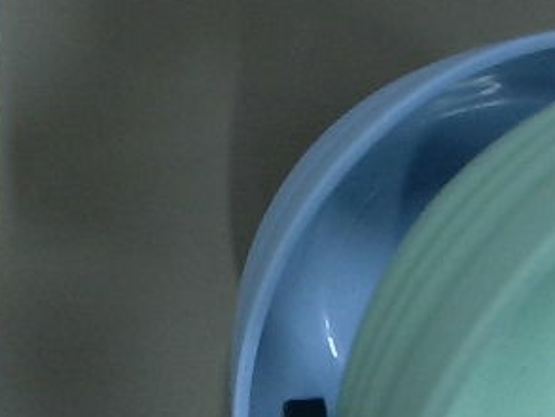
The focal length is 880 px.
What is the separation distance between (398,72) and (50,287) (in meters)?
0.109

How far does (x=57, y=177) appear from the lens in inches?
8.71

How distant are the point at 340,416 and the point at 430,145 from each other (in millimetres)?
102

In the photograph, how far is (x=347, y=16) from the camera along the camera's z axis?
0.231 meters

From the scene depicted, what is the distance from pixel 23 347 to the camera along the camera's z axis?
0.758ft

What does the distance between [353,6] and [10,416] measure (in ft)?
0.462

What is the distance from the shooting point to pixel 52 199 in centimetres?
22.3

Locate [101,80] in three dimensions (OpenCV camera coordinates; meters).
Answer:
(-0.044, -0.032, 0.218)

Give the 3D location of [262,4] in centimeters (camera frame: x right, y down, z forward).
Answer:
(-0.4, -5.3, 22.4)

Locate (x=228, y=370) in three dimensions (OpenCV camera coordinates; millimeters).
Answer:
(-14, 45, 248)

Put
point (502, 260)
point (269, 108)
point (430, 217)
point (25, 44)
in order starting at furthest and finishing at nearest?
point (269, 108) > point (25, 44) > point (430, 217) > point (502, 260)

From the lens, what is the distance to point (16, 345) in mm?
230

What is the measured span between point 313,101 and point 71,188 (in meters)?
0.067

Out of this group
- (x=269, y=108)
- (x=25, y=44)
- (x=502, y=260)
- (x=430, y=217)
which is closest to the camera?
(x=502, y=260)

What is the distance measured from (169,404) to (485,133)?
0.113 meters

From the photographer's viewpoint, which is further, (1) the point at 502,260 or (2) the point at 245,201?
(2) the point at 245,201

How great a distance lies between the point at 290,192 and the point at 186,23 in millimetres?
58

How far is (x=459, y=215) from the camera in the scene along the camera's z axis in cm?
13.6

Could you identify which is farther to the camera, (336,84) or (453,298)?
(336,84)

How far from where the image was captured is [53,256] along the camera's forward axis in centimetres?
22.7

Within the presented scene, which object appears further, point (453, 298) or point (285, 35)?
point (285, 35)

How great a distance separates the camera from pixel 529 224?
0.387 ft

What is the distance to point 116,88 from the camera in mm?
219
